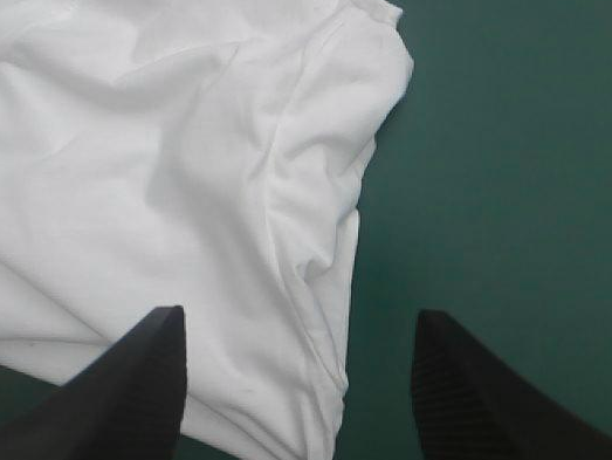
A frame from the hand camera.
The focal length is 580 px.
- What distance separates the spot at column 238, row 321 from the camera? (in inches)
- Around 12.7 inches.
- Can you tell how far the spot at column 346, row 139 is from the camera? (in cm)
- 30.3 centimetres from the camera.
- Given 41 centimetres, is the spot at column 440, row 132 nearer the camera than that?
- Yes
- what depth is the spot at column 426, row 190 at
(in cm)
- 31.7 centimetres or so.
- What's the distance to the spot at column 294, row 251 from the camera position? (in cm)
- 31.4 centimetres or so.
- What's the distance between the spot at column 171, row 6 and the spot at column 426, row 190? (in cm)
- Estimated: 17.5 centimetres.
